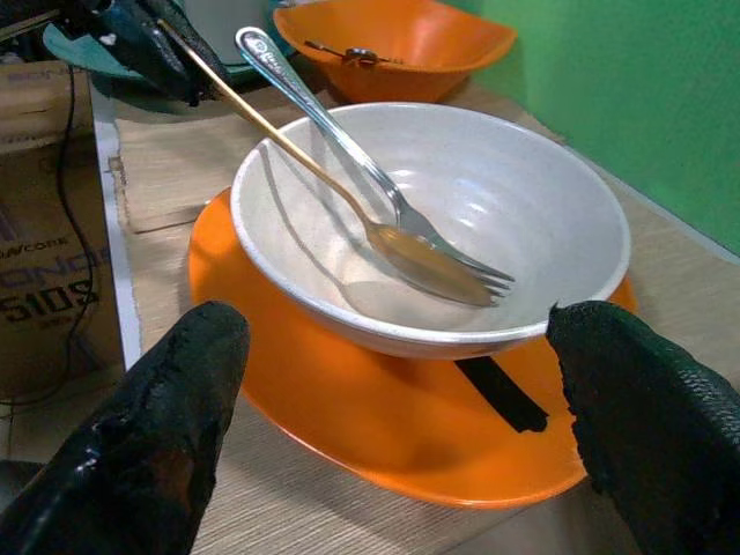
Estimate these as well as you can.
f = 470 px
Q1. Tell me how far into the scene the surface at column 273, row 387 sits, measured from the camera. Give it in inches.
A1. 7.7 in.

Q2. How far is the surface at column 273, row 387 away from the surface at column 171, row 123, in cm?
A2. 26.8 cm.

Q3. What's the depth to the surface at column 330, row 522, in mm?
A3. 172 mm.

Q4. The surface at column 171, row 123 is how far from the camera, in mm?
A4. 371 mm.

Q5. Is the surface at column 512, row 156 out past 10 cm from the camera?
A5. Yes.

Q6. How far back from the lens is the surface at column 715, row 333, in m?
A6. 0.253 m.

